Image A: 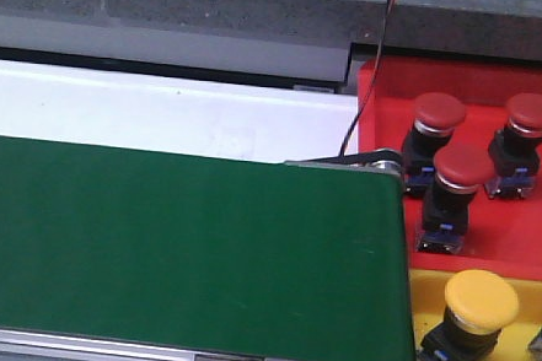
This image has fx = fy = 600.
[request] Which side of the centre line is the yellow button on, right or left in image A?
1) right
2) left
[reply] 1
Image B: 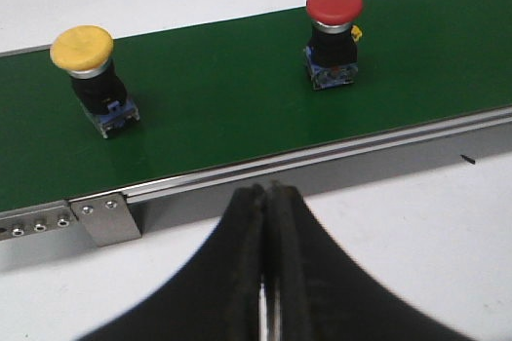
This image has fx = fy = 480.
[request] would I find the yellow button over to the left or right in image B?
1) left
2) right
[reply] 1
